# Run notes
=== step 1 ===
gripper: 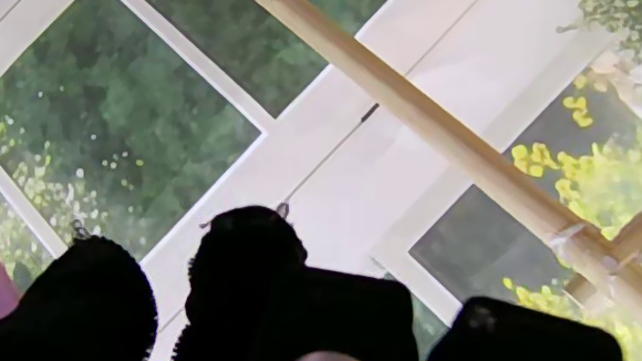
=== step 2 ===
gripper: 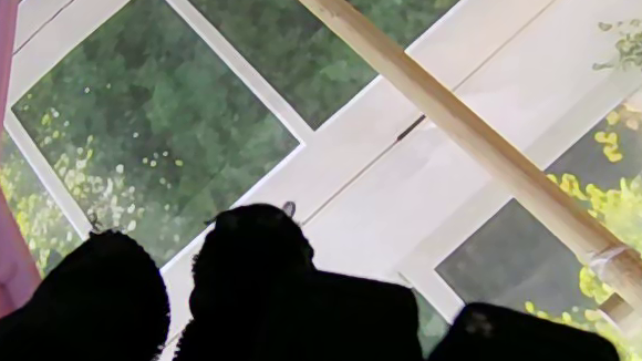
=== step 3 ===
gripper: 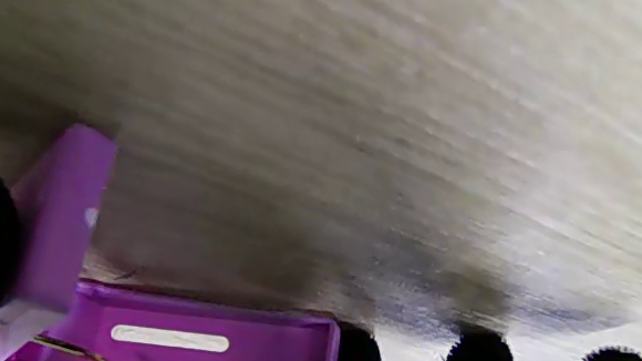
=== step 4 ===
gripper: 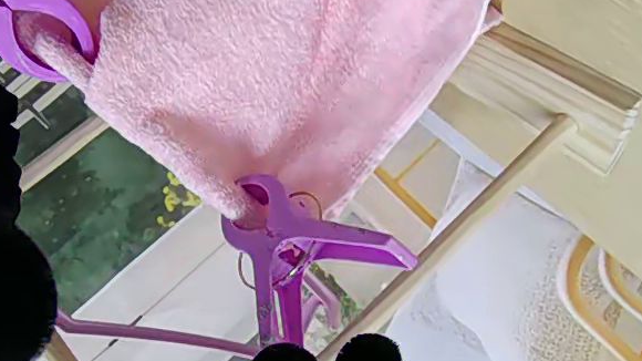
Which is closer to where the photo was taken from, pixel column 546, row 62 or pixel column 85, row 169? pixel column 546, row 62
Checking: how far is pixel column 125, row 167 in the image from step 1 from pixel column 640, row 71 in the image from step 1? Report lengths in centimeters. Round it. approx. 37 centimeters
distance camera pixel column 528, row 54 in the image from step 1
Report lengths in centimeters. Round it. approx. 46 centimeters
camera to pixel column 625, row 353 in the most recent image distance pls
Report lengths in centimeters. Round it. approx. 55 centimeters
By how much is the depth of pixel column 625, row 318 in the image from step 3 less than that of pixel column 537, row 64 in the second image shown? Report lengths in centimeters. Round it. 34 centimeters
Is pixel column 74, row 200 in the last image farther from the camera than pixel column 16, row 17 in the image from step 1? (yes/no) yes
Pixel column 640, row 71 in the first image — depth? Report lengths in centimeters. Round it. approx. 44 centimeters
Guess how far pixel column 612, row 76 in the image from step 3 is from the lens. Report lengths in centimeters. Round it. approx. 7 centimeters
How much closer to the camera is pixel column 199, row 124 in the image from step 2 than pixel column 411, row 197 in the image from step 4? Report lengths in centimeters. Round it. 13 centimeters
